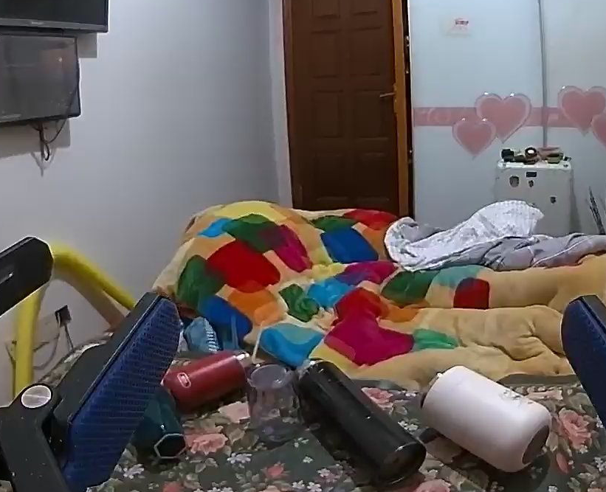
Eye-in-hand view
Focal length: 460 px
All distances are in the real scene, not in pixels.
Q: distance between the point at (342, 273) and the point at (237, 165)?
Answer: 1.75 m
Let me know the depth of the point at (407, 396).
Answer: 0.59 m
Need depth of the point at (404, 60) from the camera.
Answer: 2.17 m
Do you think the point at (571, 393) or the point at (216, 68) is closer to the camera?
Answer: the point at (571, 393)
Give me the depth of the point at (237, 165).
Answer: 2.77 m
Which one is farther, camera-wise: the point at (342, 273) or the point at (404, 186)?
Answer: the point at (404, 186)
